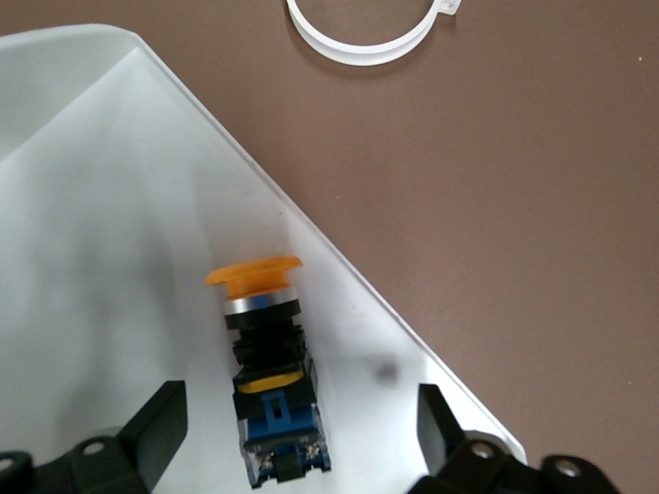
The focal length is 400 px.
3D distance between point x=270, y=470 and point x=586, y=145 (inches): 17
range to point x=116, y=461 (inches): 4
point-to-point distance point x=96, y=136–point x=116, y=461 (inches): 6
